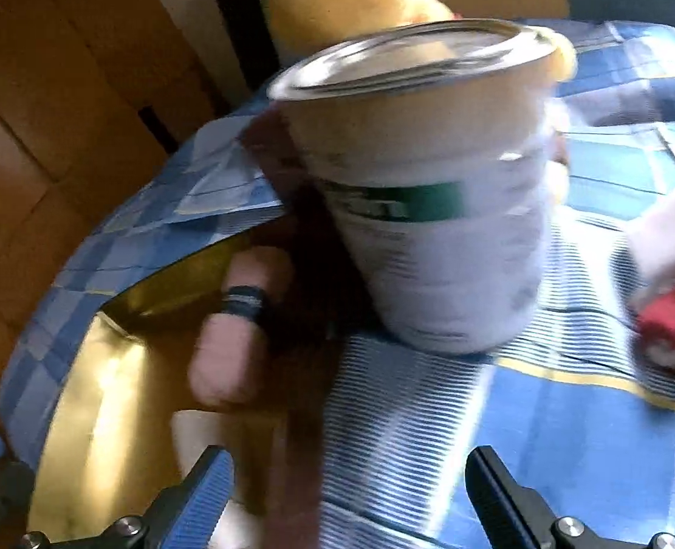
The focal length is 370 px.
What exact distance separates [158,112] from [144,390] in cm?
117.8

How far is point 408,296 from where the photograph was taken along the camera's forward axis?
0.191 metres

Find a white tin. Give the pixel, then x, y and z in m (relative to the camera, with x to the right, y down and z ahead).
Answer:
(435,207), at (0.038, -0.027, 0.142)

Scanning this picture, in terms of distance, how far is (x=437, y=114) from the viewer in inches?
4.53

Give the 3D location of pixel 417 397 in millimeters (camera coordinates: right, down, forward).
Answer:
(46, 70, 203)

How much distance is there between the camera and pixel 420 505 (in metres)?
0.152

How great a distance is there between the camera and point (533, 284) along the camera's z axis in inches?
7.33

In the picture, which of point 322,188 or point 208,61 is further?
point 208,61

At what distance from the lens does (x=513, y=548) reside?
2.39 inches

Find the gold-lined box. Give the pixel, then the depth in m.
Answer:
[108,383], 0.345 m

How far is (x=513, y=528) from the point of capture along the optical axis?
0.207 ft

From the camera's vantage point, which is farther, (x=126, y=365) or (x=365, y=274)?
(x=126, y=365)

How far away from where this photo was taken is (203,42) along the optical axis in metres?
1.202

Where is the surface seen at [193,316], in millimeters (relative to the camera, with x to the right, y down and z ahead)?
(-141, 37, 346)

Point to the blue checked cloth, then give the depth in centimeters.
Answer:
(568, 458), 14.6 centimeters

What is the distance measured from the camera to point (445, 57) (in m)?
0.131

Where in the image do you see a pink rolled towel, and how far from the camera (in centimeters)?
[234, 329], 23.6 centimeters

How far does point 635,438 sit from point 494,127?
0.554 ft

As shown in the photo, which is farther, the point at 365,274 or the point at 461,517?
the point at 365,274

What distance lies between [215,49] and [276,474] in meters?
1.527

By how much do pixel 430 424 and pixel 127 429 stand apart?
0.894 ft
